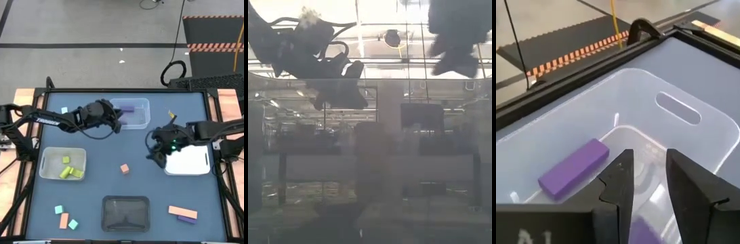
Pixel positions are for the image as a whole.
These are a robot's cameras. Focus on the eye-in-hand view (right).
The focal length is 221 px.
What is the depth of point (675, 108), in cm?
24.1
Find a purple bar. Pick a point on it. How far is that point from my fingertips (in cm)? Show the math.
Where the fingertips would meet: pixel (649, 162), depth ≈ 11.0 cm
Purple bar: pixel (574, 168), depth ≈ 21.4 cm
Forward = object depth - fingertip depth = 21.4 - 11.0 = 10.4 cm
Right of the fingertips ≈ -6.4 cm
Down from the fingertips ≈ 2.4 cm
Total distance = sqrt(forward^2 + right^2 + down^2) = sqrt(10.4^2 + (-6.4)^2 + 2.4^2) = 12.4 cm
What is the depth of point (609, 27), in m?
2.416
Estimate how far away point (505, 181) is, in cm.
17.5
